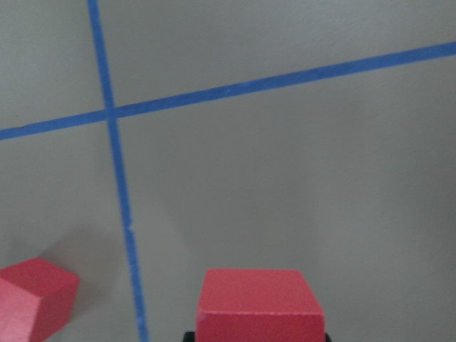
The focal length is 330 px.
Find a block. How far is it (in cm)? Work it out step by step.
Position in the image: (246, 306)
Edges: (198, 305), (319, 305)
Size in the image = 319 - 198 = 121 px
Physical size ≈ 4.6 cm
Depth = focal length · physical size / size in the image = 330 · 4.6 / 121 = 12.5 cm
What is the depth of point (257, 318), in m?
0.120
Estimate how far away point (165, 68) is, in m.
0.277
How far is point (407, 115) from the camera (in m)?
0.245
